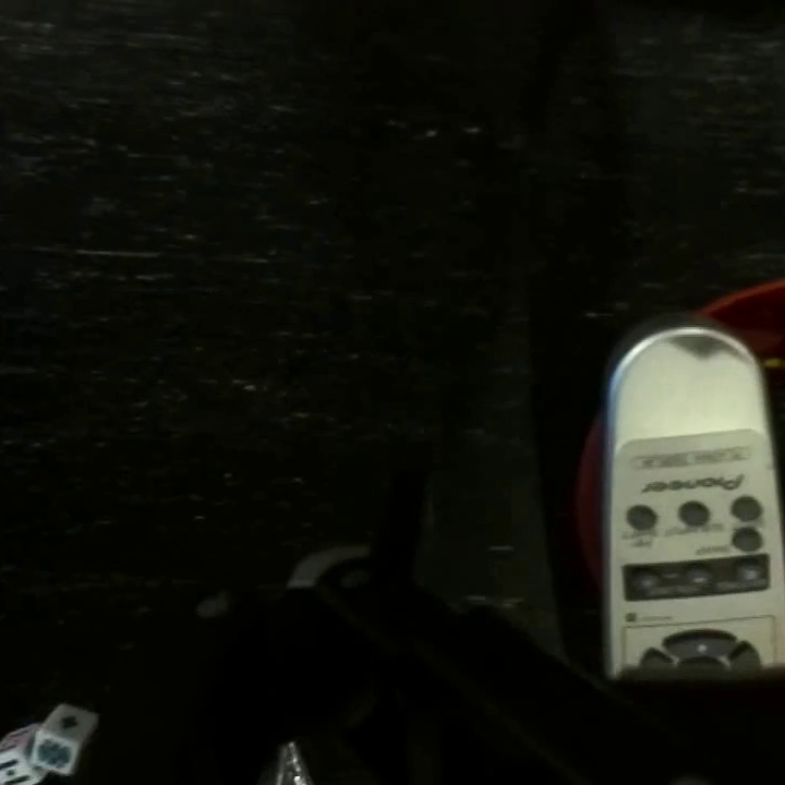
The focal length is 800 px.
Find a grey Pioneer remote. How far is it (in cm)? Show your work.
Position in the image: (690, 527)
Edges: (603, 499), (778, 488)
Span in the image = √((778 − 603)² + (499 − 488)²) = 175 px
Real span ≈ 4.0 cm
Distance = focal length × real span ÷ span in the image = 800 × 4.0 ÷ 175 = 18.3 cm
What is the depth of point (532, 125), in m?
0.227
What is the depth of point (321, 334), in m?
0.251
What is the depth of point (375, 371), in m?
0.253
